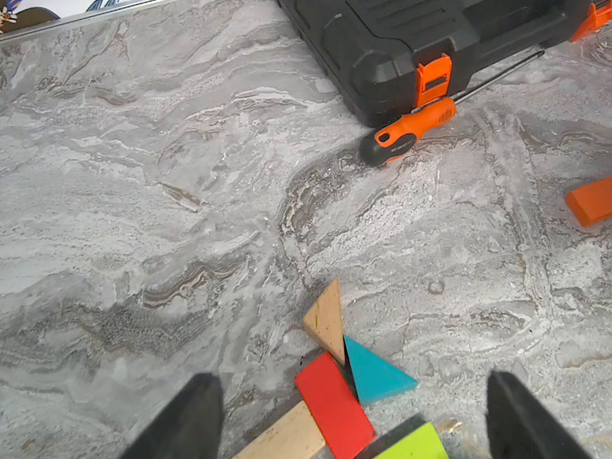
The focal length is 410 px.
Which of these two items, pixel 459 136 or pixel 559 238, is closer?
pixel 559 238

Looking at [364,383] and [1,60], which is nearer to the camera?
[364,383]

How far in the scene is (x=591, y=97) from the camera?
15.00 inches

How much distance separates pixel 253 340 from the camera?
333 millimetres

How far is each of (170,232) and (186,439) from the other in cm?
31.3

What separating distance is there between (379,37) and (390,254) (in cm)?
18.5

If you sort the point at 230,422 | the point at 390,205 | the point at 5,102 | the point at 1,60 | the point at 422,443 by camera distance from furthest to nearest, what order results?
1. the point at 1,60
2. the point at 5,102
3. the point at 390,205
4. the point at 230,422
5. the point at 422,443

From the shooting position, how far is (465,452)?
0.284 metres

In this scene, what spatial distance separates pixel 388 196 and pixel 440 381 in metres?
0.148

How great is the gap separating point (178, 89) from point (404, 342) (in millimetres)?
345

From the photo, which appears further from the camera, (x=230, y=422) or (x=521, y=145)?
(x=521, y=145)

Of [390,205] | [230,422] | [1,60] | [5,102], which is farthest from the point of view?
[1,60]

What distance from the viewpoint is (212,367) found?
329 mm

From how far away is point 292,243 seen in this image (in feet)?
1.186

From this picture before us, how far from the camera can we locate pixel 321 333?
29.9 cm

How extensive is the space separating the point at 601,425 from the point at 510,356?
67 mm

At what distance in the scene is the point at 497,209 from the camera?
13.65 inches

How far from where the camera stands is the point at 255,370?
325 millimetres

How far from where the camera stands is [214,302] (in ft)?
1.148

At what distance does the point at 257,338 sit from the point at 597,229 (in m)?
0.296

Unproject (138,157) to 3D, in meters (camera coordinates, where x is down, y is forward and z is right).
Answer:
(-0.070, 0.424, -0.165)

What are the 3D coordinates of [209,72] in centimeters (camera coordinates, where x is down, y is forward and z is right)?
(-17.1, 46.5, -10.9)

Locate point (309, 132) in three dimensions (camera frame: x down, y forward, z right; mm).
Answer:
(-94, 409, 5)
